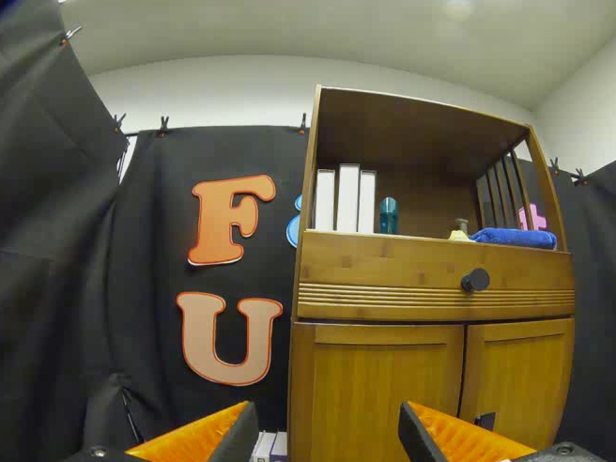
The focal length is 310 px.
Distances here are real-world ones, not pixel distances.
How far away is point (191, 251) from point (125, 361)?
0.448m

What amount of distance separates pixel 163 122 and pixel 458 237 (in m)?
1.102

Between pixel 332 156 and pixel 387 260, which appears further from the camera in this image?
pixel 332 156

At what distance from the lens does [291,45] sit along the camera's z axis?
1.823 metres

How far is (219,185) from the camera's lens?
0.928m

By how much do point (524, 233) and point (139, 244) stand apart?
103.6 centimetres

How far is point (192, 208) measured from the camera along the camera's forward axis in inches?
35.38

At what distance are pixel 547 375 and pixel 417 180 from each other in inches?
29.37

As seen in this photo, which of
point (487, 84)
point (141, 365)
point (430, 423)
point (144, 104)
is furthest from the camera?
point (487, 84)

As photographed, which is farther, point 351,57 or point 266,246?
point 351,57

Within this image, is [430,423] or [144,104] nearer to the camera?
[430,423]

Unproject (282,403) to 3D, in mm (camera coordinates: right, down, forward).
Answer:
(-85, 557, 728)

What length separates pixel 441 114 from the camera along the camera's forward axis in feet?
2.239

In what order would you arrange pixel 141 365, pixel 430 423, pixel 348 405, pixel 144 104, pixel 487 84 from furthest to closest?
pixel 487 84
pixel 144 104
pixel 141 365
pixel 348 405
pixel 430 423

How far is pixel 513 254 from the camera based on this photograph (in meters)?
0.456

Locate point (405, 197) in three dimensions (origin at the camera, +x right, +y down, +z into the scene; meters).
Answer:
(0.302, -0.123, 0.902)

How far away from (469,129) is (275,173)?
609 millimetres

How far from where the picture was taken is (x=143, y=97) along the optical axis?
1.697 m

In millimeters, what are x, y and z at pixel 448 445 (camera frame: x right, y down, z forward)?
(55, 97, 81)

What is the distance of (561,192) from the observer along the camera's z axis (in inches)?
38.16

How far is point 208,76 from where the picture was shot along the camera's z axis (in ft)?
5.770

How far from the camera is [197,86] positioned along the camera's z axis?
1725 millimetres

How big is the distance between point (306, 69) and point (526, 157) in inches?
60.83
